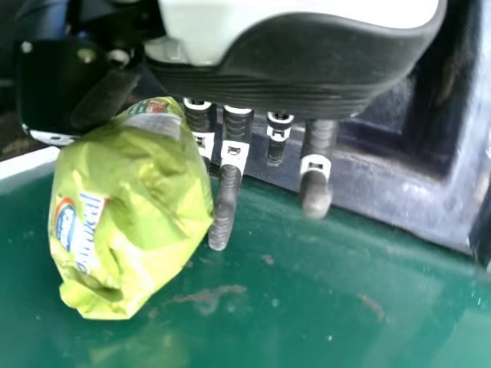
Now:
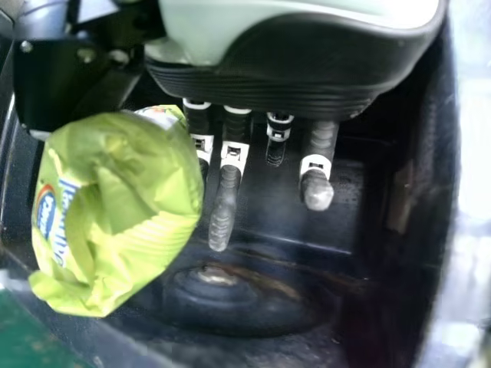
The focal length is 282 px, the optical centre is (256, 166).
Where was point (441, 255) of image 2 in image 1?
[471, 74]
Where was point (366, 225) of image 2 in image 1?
[415, 111]
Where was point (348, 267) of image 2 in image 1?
[399, 144]
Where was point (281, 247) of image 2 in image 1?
[343, 124]
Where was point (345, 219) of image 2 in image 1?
[398, 106]
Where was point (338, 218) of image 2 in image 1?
[393, 104]
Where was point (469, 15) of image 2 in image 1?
out of view
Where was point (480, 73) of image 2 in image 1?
out of view
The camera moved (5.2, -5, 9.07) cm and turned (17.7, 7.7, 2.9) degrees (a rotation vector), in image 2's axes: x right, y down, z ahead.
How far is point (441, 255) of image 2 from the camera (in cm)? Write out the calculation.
Same point in image 1: (471, 74)
Lens distortion: too large to triangulate
Estimated depth: about 8.4 cm
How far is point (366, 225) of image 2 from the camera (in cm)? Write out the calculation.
Same point in image 1: (415, 111)
Lens distortion: too large to triangulate
Estimated depth: about 37.7 cm
